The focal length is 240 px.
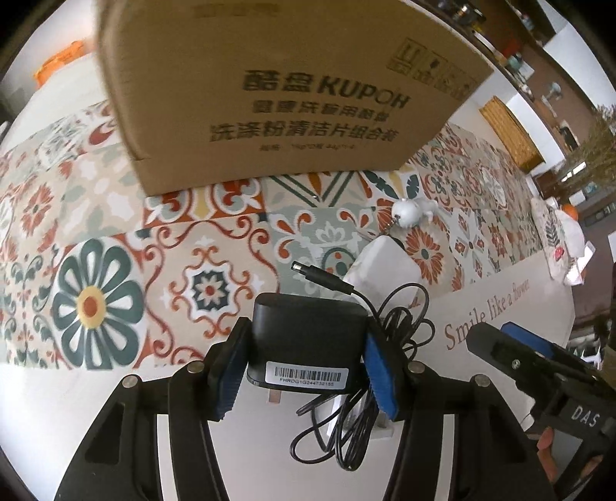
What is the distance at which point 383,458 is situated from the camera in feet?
0.428

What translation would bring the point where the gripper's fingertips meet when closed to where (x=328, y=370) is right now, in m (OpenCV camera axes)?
(0.010, 0.009, -0.041)

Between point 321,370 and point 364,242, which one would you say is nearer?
point 321,370

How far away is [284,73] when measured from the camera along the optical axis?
0.086m

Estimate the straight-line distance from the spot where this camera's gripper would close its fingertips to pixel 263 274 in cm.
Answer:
4.3

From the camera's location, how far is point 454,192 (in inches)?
9.90

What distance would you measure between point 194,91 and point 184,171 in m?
0.062

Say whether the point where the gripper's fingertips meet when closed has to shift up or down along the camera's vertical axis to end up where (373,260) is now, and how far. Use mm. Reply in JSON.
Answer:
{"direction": "up", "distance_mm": 36}

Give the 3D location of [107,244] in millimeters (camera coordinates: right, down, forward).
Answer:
(-139, -13, 124)

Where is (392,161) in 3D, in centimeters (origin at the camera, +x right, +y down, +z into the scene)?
(8.1, -9.4, 19.6)

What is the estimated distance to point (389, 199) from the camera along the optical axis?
20.6 cm

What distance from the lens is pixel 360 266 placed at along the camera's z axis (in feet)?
0.469

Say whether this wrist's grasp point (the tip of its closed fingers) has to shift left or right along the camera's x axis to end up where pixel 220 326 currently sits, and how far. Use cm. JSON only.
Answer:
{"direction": "left", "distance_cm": 5.1}

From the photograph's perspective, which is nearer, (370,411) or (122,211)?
(370,411)

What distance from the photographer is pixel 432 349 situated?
0.171 metres

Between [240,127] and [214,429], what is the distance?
18.0 cm

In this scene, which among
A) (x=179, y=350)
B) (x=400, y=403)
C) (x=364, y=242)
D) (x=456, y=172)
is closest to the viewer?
(x=400, y=403)

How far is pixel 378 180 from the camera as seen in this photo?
210mm

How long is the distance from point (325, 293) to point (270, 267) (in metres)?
0.041

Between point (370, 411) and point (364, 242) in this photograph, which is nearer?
point (370, 411)

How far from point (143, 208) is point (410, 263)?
19.5 cm

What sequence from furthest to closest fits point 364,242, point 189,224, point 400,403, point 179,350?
point 364,242 → point 189,224 → point 179,350 → point 400,403

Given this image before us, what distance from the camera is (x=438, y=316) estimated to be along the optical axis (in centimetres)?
18.3

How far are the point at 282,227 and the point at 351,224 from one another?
0.056m

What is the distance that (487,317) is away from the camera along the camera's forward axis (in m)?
0.205

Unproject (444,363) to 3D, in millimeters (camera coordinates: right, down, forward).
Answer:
(124, 90, 171)

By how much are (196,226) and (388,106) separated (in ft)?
0.497
